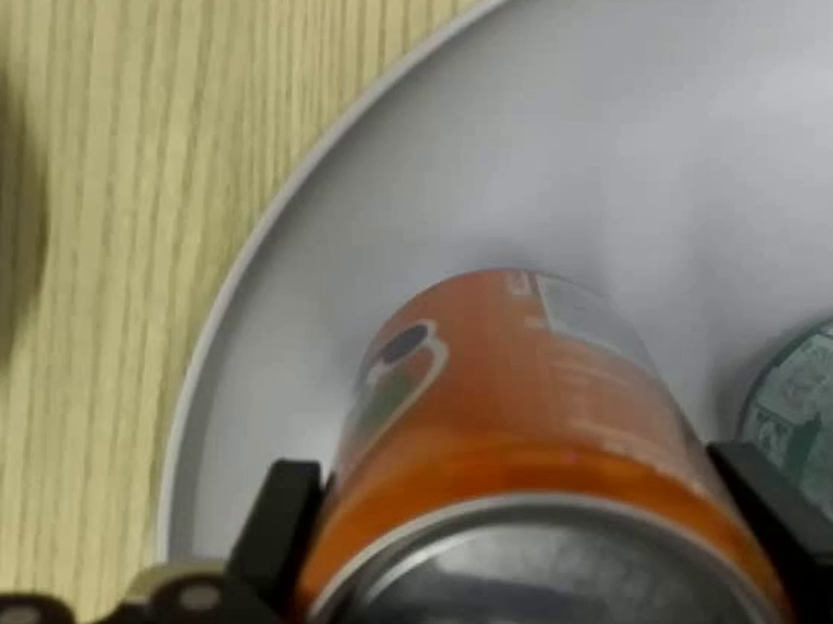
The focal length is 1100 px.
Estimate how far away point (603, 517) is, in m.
0.123
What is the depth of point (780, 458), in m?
0.203
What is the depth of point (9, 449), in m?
0.238
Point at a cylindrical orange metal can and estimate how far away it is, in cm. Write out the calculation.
Position in the image: (540, 571)
Edges: (317, 534), (728, 497)
Size in pixels = √((728 - 317)² + (534 - 497)²) = 413 px
Real size ≈ 4.8 cm
Distance = focal length · real size / size in pixels = 1100 · 4.8 / 413 = 12.8 cm
